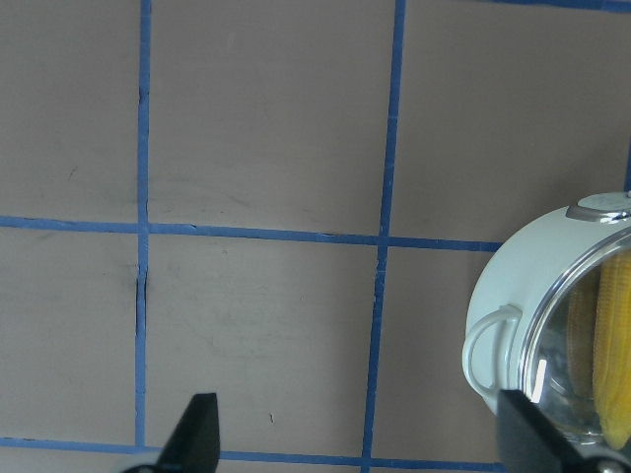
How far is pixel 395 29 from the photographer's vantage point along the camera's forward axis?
1.422 feet

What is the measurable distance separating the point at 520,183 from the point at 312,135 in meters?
0.21

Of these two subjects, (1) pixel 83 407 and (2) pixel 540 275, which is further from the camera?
(1) pixel 83 407

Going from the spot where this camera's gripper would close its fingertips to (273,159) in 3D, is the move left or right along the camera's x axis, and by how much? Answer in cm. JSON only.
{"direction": "left", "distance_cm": 5.7}

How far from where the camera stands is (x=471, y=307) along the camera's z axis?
42.5 centimetres

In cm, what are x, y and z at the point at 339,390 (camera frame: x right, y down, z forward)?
(2.1, 16.1, 47.5)

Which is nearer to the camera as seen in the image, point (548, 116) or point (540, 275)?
point (540, 275)

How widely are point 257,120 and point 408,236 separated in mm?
188

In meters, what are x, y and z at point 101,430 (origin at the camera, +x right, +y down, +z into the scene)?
(-0.230, 0.205, 0.478)

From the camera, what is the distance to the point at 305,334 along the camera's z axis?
46.8 cm

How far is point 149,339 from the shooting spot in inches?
18.39

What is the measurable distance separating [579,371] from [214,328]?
0.35m

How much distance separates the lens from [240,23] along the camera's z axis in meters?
0.43

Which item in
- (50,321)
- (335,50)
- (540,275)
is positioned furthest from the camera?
(50,321)

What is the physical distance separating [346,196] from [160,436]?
318mm

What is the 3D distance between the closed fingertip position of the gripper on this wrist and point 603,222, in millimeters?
285

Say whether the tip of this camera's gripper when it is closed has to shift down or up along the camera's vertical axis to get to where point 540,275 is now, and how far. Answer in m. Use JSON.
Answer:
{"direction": "up", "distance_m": 0.028}

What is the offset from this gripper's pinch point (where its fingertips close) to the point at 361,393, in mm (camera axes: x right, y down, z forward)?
(31, 106, 315)

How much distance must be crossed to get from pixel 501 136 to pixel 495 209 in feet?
0.23

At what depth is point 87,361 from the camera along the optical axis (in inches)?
18.48

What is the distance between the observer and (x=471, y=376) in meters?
0.35

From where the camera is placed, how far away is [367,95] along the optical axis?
1.445ft

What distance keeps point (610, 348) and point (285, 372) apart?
0.30m

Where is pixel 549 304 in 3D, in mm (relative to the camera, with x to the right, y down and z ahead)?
(167, 50, 330)

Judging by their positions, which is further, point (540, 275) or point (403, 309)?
point (403, 309)

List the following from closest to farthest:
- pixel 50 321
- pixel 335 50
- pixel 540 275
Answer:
pixel 540 275, pixel 335 50, pixel 50 321

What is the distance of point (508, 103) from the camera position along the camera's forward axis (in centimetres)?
44.2
